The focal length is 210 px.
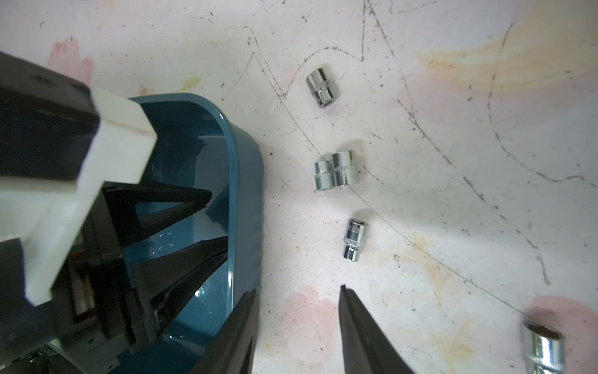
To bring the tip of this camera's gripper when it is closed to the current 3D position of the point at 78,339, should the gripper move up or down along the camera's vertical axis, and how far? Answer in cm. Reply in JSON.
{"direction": "down", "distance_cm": 1.8}

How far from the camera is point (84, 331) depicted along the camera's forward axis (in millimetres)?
99

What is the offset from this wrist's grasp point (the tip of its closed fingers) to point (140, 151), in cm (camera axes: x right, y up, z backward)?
(-6.9, 6.4, 0.3)

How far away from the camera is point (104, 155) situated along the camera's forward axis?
8.4 cm

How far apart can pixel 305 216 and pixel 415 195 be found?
0.301 ft

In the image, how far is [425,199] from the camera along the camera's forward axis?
0.162 meters

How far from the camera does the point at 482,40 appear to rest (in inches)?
5.87

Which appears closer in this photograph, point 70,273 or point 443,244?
point 70,273

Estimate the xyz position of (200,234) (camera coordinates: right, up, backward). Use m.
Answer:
(-0.104, -0.052, -0.228)

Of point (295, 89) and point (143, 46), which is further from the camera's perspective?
point (143, 46)

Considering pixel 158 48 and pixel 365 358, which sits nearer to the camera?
pixel 365 358

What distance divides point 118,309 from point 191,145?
0.503ft

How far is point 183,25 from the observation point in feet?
0.774

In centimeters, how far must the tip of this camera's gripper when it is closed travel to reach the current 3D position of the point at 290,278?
10.8

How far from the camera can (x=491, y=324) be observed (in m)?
0.149

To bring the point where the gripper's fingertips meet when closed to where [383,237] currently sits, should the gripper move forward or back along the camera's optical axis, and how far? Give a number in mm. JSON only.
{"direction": "forward", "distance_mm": 77}

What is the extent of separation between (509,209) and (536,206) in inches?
0.58

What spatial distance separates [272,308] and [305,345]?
0.043 meters

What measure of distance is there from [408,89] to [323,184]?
0.096 metres

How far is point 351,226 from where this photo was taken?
0.550 feet

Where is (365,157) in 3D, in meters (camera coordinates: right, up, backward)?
(0.059, 0.020, -0.176)

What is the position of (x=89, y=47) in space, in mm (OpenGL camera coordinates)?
(-285, 174, -289)

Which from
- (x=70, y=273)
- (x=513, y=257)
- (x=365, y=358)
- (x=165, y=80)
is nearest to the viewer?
(x=365, y=358)

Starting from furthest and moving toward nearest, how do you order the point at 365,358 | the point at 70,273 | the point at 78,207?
the point at 70,273, the point at 78,207, the point at 365,358

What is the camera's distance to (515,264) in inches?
5.70

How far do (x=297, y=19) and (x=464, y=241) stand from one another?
0.222m

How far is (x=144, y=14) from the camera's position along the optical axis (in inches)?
10.06
